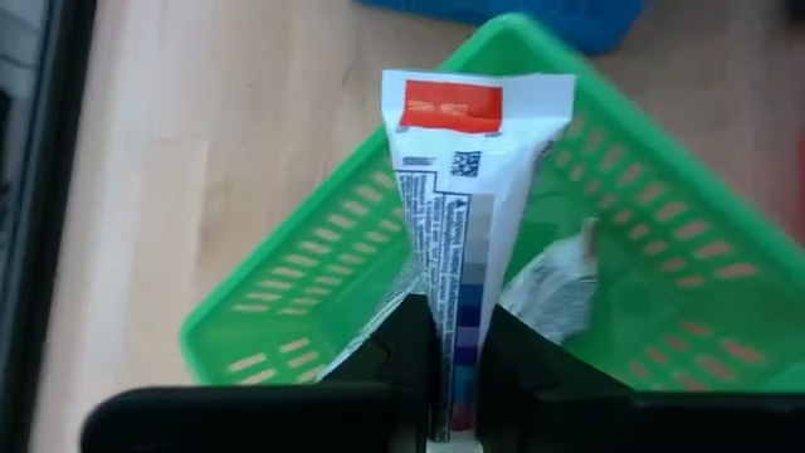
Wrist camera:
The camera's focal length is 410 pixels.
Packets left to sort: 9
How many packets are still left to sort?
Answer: There are 9 packets left to sort.
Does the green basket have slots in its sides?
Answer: Yes, it does
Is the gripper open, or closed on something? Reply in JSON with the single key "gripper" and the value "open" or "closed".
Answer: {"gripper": "closed"}
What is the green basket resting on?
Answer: A light wooden surface
